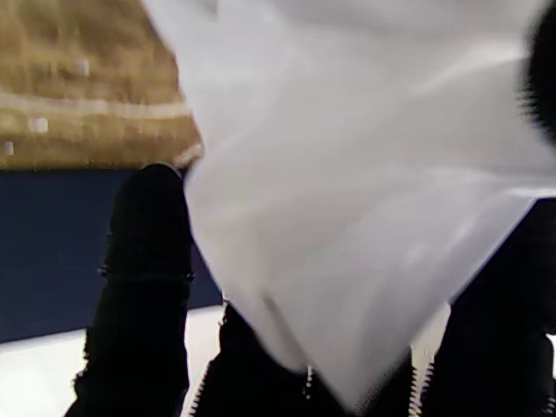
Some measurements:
Question: What distance is the spot at x=2, y=61 from the camera at?
Answer: About 11.5 centimeters

Question: Compare the depth of the spot at x=49, y=52 and the spot at x=123, y=92; which is closer to the camera?
Answer: The spot at x=49, y=52

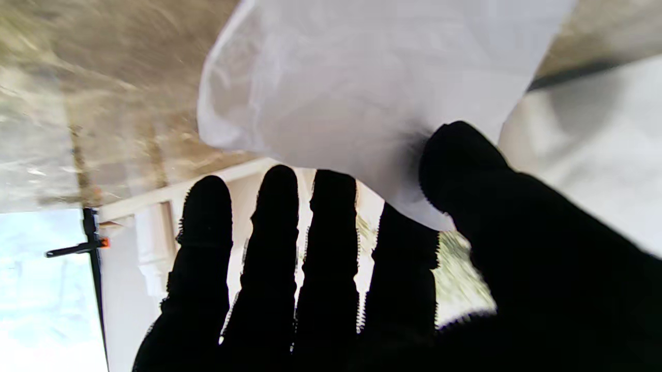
Question: What distance is the spot at x=391, y=18 from the camera at?
Answer: About 10.2 centimeters

Question: Compare the depth of the spot at x=335, y=61 and the spot at x=563, y=47; which is closer to the camera?
Answer: The spot at x=335, y=61

